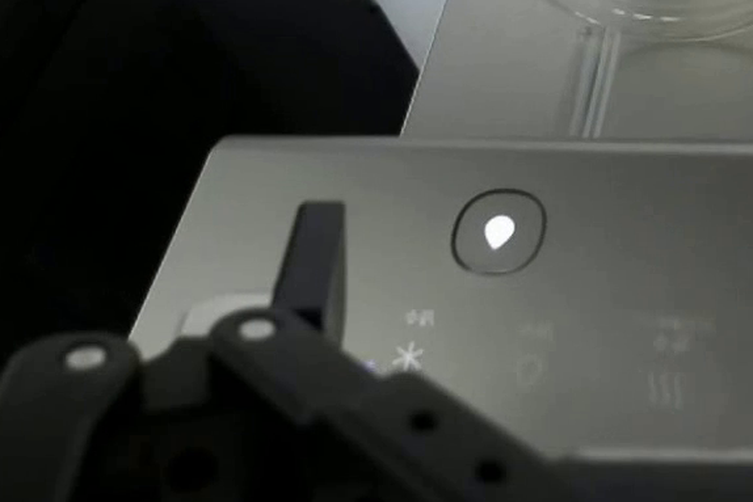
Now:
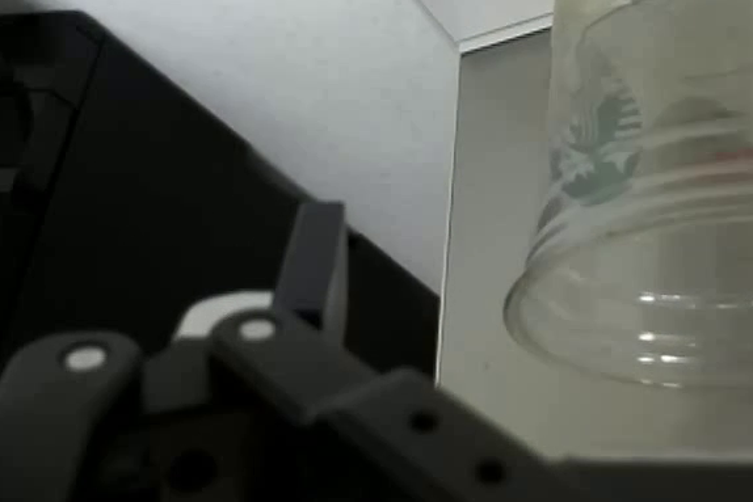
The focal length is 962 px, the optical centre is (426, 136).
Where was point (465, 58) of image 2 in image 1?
out of view
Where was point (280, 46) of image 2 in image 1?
out of view
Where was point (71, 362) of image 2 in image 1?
on the gripper
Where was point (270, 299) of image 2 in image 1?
on the gripper
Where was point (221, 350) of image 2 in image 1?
on the gripper
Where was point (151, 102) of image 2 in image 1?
out of view
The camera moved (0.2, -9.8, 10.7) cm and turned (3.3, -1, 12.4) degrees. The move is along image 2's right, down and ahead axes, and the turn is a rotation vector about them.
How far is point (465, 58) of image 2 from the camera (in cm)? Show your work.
In image 1: out of view, so can't triangulate
Depth by eye ≈ 36.2 cm
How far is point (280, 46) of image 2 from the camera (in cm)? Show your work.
In image 1: out of view, so can't triangulate
Depth by eye ≈ 40.5 cm
